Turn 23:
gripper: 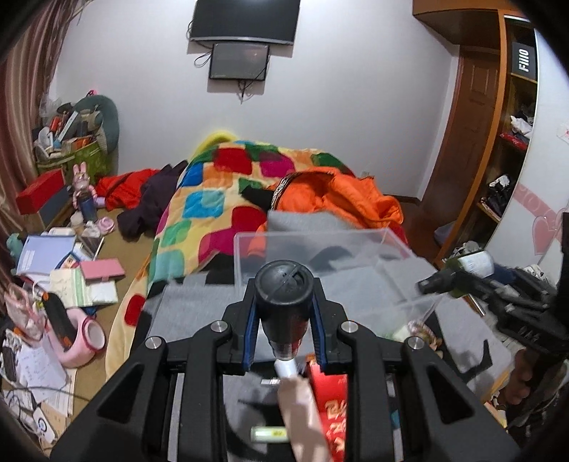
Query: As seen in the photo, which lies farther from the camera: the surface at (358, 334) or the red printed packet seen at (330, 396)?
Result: red printed packet seen at (330, 396)
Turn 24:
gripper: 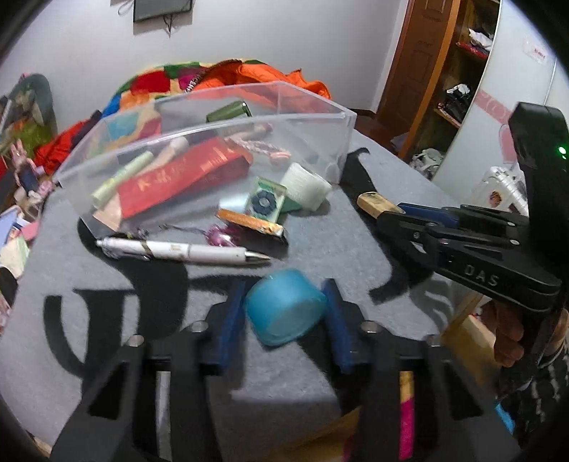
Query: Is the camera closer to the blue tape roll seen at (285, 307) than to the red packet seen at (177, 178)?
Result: yep
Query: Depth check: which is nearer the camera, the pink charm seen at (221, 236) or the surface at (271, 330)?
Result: surface at (271, 330)
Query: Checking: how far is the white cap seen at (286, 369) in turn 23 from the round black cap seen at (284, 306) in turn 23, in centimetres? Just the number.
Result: 14.7
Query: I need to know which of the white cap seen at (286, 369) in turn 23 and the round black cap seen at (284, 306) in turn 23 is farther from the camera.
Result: white cap
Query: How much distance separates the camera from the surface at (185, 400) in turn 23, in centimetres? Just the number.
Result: 4.2
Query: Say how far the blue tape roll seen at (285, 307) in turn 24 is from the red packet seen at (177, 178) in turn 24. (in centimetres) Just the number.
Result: 12.2
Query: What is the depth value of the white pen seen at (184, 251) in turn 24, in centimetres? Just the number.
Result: 13.6
